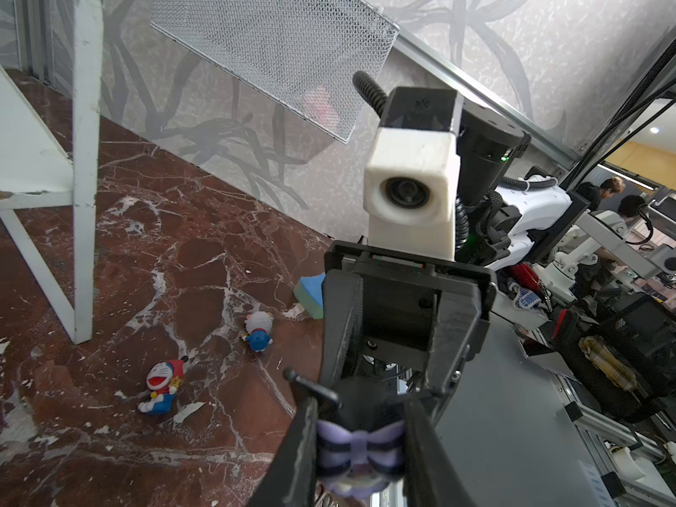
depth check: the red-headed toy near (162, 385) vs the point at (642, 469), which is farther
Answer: the point at (642, 469)
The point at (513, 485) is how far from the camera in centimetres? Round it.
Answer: 38 centimetres
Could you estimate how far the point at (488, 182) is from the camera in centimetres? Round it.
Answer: 19 centimetres
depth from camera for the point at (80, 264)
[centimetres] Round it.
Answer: 24 centimetres
